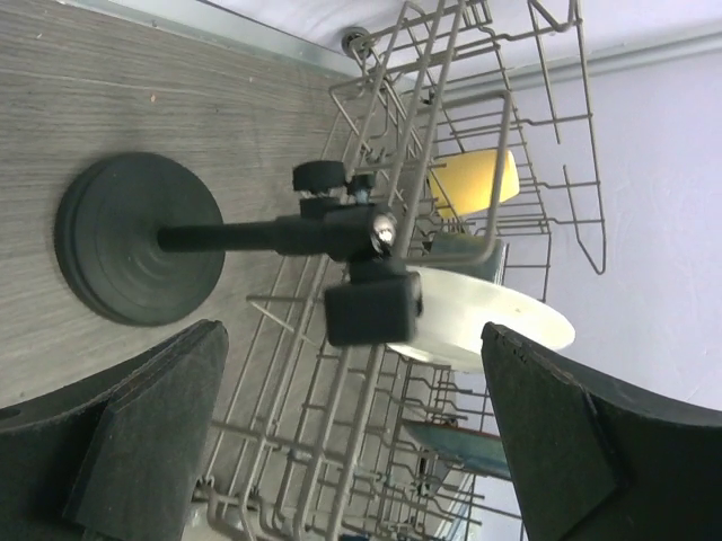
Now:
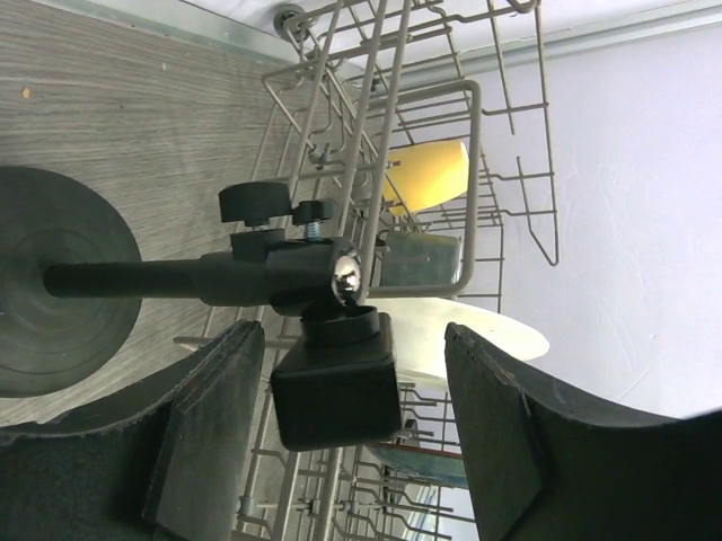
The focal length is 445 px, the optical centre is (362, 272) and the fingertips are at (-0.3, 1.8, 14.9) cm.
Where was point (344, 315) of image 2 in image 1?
[380, 259]
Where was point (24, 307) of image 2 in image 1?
[143, 255]
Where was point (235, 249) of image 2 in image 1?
[302, 210]
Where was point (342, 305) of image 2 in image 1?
[378, 252]
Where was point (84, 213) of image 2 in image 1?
[186, 190]
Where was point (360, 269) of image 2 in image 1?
[395, 231]
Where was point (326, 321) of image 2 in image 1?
[366, 262]
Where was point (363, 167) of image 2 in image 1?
[409, 161]
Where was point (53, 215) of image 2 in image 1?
[166, 190]
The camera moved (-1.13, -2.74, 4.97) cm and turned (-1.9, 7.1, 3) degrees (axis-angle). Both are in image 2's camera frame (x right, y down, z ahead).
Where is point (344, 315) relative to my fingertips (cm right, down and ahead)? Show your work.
Match in image 1: (380, 259)
Lens distortion: small
Without the rotation = (380, 259) rotated by (1.9, -7.1, -3) degrees = (324, 245)
Parallax in y = 245 − 315 = -70 px
Pixels from centre = 245 − 272 = -27 px
Depth = (focal length × move down − pixels from centre × move ahead) ÷ parallax = (445 × (-2.74) − (-27) × 4.97) ÷ (-70) = (-1219.3 − (-134.19)) ÷ (-70) = -1085.11 ÷ (-70) = 15.5 cm
Right of the camera = (x − centre x) × depth ÷ focal length = (344 − 362) × 15.5 ÷ 445 = -0.6 cm
Down from the camera = (y − centre y) × depth ÷ focal length = (315 − 272) × 15.5 ÷ 445 = 1.5 cm
From the fingertips = (right, down, depth) − fingertips = (-0.6, 1.5, 15.5) − (-0.3, 1.8, 14.9) = (-0.3, -0.3, 0.6) cm
Between the fingers? maybe
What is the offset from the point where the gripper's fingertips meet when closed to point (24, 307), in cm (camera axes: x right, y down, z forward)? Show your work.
Match in image 1: (143, 255)
Lens distortion: small
Without the rotation = (143, 255) rotated by (1.9, -7.1, -3) degrees = (68, 252)
Parallax in y = 252 − 307 = -55 px
Pixels from centre = 252 − 272 = -20 px
Depth = (focal length × move down − pixels from centre × move ahead) ÷ parallax = (445 × (-2.74) − (-20) × 4.97) ÷ (-55) = (-1219.3 − (-99.4)) ÷ (-55) = -1119.9 ÷ (-55) = 20.4 cm
Right of the camera ≈ -15.7 cm
Down from the camera ≈ 1.6 cm
From the fingertips = (right, down, depth) − fingertips = (-15.7, 1.6, 20.4) − (-0.3, 1.8, 14.9) = (-15.4, -0.2, 5.5) cm
Between the fingers? no
